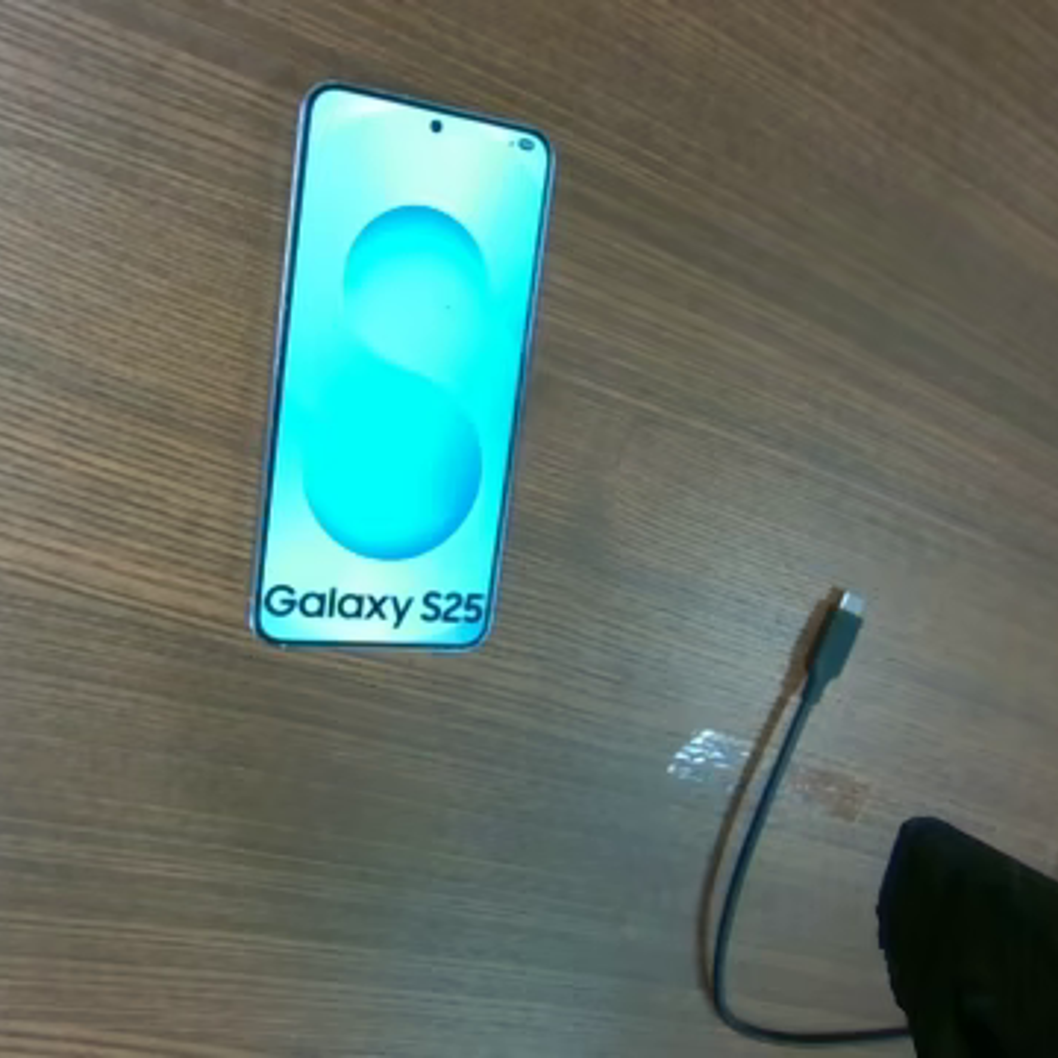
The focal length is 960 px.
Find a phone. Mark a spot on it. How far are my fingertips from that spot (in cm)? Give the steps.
Where the fingertips would meet: at (423, 868), depth ≈ 9.5 cm
Phone: at (421, 177), depth ≈ 25.1 cm
Ahead = object depth - fingertip depth = 25.1 - 9.5 = 15.6 cm
Right of the fingertips ≈ -0.2 cm
Down from the fingertips ≈ -12.7 cm
Distance = √(ahead² + right² + down²) = √(15.6² + (-0.2)² + (-12.7)²) = 20.1 cm
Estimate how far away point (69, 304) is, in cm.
23.5
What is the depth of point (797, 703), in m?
0.335
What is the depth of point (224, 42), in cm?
23.7
